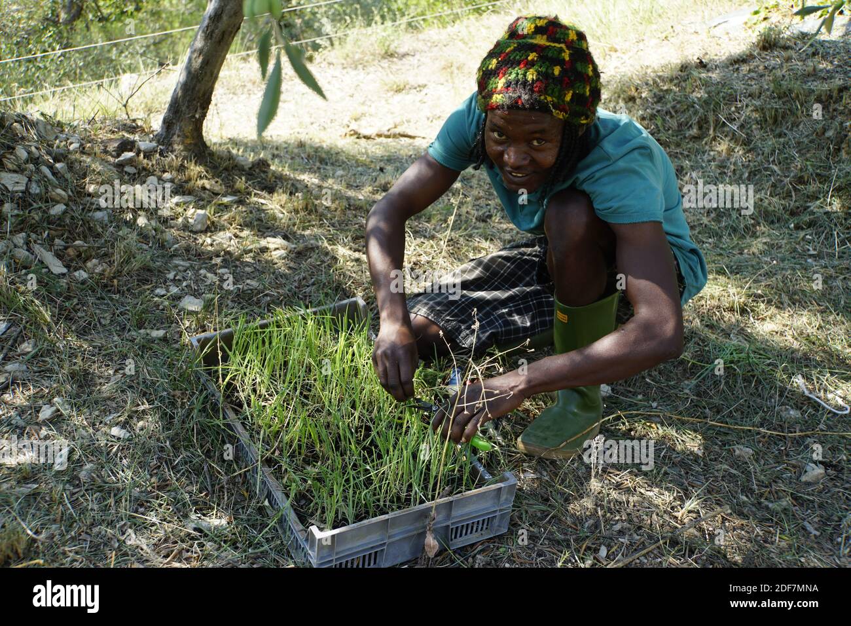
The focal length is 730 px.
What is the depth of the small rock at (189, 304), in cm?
271.9
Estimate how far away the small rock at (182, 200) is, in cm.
318.4
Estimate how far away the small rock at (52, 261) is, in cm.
269.1
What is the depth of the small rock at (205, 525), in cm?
202.9
